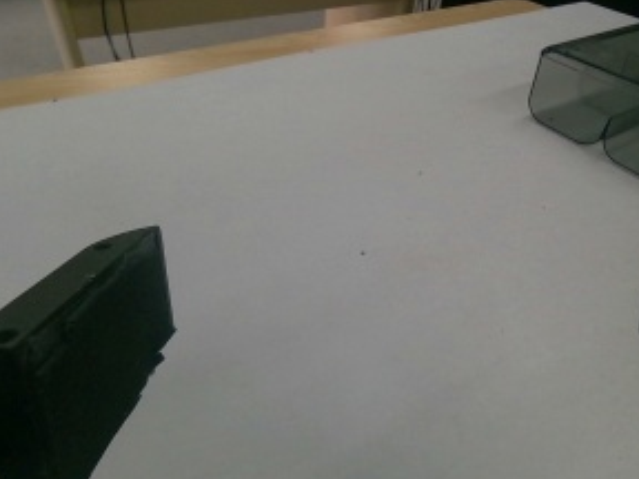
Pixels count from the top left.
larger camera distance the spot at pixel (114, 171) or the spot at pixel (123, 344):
The spot at pixel (114, 171)
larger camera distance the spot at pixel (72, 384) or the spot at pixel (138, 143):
The spot at pixel (138, 143)
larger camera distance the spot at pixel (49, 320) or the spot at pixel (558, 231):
The spot at pixel (558, 231)
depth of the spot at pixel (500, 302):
20.6cm
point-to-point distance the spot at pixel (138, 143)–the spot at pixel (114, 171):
3.2cm
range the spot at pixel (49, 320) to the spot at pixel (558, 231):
24.0cm
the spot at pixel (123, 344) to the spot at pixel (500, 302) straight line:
16.9cm
